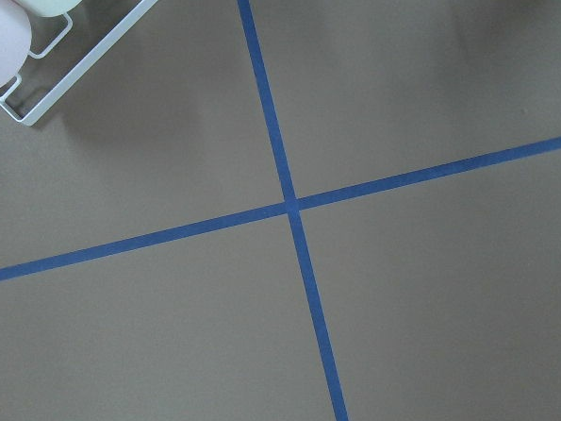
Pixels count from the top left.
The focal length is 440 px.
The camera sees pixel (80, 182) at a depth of 14.7 inches.
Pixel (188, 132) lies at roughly 14.7 inches from the camera.
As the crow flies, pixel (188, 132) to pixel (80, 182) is 4.0 inches.
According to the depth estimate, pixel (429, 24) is 14.6 inches from the camera.
